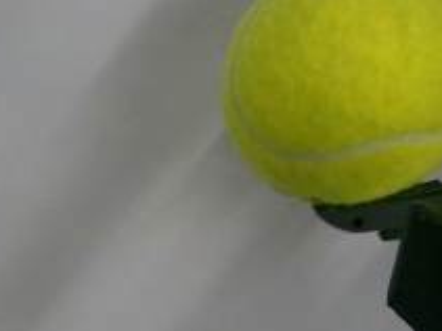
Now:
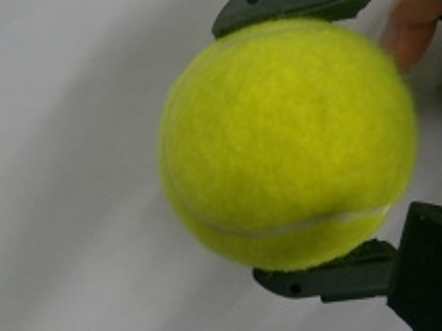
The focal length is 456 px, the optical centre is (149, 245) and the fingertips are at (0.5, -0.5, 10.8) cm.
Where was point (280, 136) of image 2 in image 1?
[358, 52]
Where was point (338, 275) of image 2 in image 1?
[402, 207]
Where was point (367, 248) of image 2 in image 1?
[430, 185]
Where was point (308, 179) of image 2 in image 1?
[386, 95]
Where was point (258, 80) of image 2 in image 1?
out of view
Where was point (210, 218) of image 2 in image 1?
[280, 143]
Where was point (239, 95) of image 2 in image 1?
[317, 13]
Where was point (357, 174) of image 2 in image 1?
[434, 91]
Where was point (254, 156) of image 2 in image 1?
[331, 72]
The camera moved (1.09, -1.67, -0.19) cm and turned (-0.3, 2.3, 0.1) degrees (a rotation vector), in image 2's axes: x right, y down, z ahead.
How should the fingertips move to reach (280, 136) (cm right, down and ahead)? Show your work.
Match in image 1: (358, 52)
Lens distortion: small
Corrected for the turn = (358, 52) rotated by (0.3, -2.3, -0.1) degrees = (336, 52)
Shift in y = 52 − 136 = -84 px
Pixels from centre = 52 − 245 = -193 px
Depth = (focal length × move down − pixels from centre × move ahead) ÷ shift = (456 × (-1.67) − (-193) × (-0.19)) ÷ (-84) = (-761.52 − 36.67) ÷ (-84) = -798.19 ÷ (-84) = 9.5 cm
Right of the camera = (x − centre x) × depth ÷ focal length = (280 − 149) × 9.5 ÷ 456 = 2.7 cm
Down from the camera = (y − centre y) × depth ÷ focal length = (136 − 245) × 9.5 ÷ 456 = -2.3 cm
From the fingertips = (right, down, depth) − fingertips = (2.7, -2.3, 9.5) − (0.5, -0.5, 10.8) = (2.2, -1.8, -1.3) cm
Between the fingers? no
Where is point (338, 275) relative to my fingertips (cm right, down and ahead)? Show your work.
Match in image 1: (402, 207)
Lens distortion: small
Corrected for the turn = (402, 207) rotated by (0.3, -2.3, -0.1) degrees = (379, 205)
Shift in y = 205 − 275 = -70 px
Pixels from centre = 205 − 245 = -40 px
Depth = (focal length × move down − pixels from centre × move ahead) ÷ shift = (456 × (-1.67) − (-40) × (-0.19)) ÷ (-70) = (-761.52 − 7.6) ÷ (-70) = -769.12 ÷ (-70) = 11.0 cm
Right of the camera = (x − centre x) × depth ÷ focal length = (338 − 149) × 11.0 ÷ 456 = 4.6 cm
Down from the camera = (y − centre y) × depth ÷ focal length = (275 − 245) × 11.0 ÷ 456 = 0.7 cm
From the fingertips = (right, down, depth) − fingertips = (4.6, 0.7, 11.0) − (0.5, -0.5, 10.8) = (4.1, 1.2, 0.2) cm
Between the fingers? maybe
